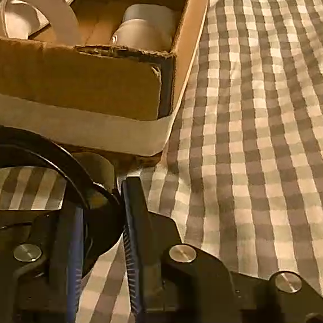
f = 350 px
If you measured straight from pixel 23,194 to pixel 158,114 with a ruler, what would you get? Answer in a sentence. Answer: The straight-line distance between pixel 23,194 and pixel 158,114 is 10.6 cm.
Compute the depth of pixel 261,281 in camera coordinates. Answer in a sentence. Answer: The depth of pixel 261,281 is 8.2 cm.
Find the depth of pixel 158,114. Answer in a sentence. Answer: Seen from the camera, pixel 158,114 lies at a depth of 18.5 cm.
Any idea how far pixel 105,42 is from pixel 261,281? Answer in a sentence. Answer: The segment joining pixel 105,42 and pixel 261,281 has a length of 25.7 cm.
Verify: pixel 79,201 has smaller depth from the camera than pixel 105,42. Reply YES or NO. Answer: YES
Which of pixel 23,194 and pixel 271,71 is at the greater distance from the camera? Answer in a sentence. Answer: Comparing pixel 271,71 and pixel 23,194, the more distant object is pixel 271,71.
